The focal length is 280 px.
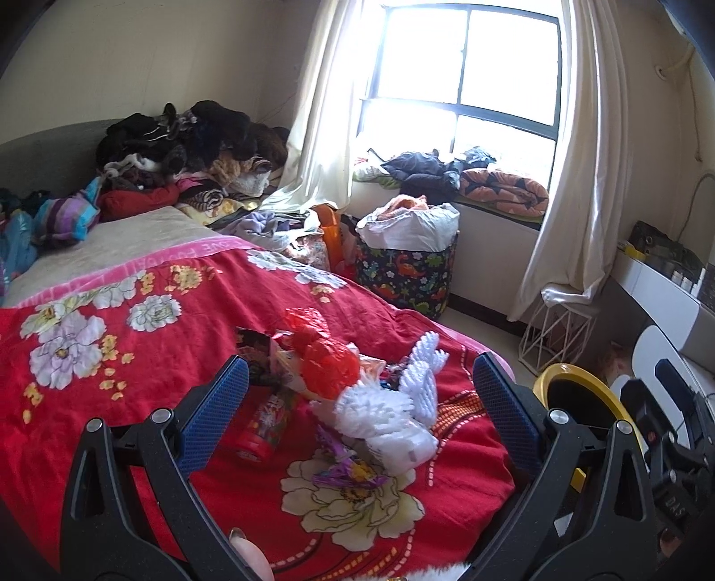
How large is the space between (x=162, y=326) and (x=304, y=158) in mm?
1555

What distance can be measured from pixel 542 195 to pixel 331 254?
4.360 feet

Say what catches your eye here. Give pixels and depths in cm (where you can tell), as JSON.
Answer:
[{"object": "small red can", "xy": [264, 429], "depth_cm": 21.3}, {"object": "purple wrapper", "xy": [349, 476], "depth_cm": 19.9}, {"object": "dinosaur-print hamper", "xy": [407, 273], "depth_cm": 128.0}, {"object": "red flowered blanket", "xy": [112, 358]}, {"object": "sill", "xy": [490, 208], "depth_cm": 139.0}]

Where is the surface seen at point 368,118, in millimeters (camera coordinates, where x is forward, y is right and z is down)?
(2324, 104, -1609)

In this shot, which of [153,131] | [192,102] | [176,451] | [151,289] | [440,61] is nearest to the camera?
[176,451]

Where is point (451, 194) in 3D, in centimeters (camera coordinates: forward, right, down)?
(144.3, 53.5, -51.2)

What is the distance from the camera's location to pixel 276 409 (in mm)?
240

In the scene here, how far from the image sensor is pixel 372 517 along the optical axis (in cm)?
17.2

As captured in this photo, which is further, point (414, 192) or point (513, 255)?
point (414, 192)

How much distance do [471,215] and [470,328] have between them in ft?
2.138

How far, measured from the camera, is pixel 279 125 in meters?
1.912

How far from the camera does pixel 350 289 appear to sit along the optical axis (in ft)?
1.805

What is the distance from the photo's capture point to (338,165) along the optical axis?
5.670 ft

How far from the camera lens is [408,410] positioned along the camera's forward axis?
0.649 feet

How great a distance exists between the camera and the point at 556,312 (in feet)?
3.760

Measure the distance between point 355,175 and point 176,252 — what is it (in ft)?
4.635

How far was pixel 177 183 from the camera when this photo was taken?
4.217 feet

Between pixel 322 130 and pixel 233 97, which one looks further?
pixel 233 97
